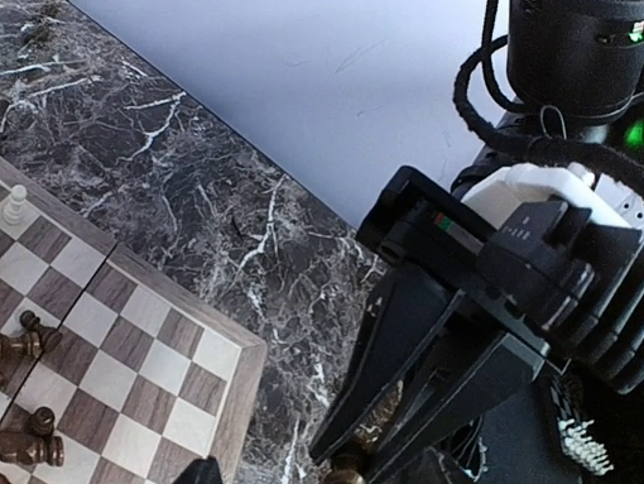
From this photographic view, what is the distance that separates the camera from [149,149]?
0.420 metres

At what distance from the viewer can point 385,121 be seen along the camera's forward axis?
585 millimetres

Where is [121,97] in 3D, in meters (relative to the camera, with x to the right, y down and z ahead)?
(-0.226, -0.164, 0.438)

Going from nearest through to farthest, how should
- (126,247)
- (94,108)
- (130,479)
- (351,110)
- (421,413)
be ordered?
(421,413) → (130,479) → (126,247) → (94,108) → (351,110)

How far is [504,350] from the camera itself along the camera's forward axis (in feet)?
0.431

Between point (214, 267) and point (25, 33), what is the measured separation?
1.198ft

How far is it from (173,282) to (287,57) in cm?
38.1

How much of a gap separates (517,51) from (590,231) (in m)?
0.105

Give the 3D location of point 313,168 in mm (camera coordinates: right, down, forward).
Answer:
(-12, -109, 641)

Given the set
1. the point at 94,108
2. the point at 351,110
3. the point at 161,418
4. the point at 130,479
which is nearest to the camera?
the point at 130,479

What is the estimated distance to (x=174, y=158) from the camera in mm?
439

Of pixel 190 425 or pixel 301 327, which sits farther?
pixel 301 327

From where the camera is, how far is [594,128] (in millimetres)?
143

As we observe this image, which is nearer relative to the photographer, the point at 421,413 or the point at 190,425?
the point at 421,413

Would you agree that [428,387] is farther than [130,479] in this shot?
No

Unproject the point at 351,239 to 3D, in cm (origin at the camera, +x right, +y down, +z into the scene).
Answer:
(4.0, -0.3, 58.4)

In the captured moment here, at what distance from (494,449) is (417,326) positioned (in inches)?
18.67

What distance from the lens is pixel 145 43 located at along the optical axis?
57.4cm

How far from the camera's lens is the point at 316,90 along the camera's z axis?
0.578m

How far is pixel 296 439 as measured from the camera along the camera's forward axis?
1.076ft

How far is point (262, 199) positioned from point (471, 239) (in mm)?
384

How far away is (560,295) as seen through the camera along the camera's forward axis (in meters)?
0.063

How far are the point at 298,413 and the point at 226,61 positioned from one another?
476 mm
